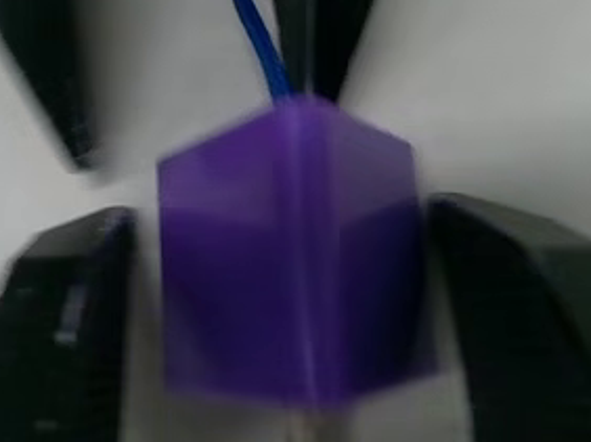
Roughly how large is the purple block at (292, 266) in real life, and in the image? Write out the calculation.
Actual span ≈ 2.8 cm
Edges: (286, 101), (298, 405)
Span in the image = √((298 - 286)² + (405 - 101)²) = 304 px
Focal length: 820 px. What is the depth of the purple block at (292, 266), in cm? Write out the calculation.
Depth = focal length × actual span / span in the image = 820 × 2.8 / 304 = 7.6 cm
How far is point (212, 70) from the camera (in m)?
0.103
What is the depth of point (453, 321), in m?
0.089
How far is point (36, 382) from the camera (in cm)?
6.5
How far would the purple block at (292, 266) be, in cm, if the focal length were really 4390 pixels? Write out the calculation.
Depth = focal length × actual span / span in the image = 4390 × 2.8 / 304 = 40.4 cm
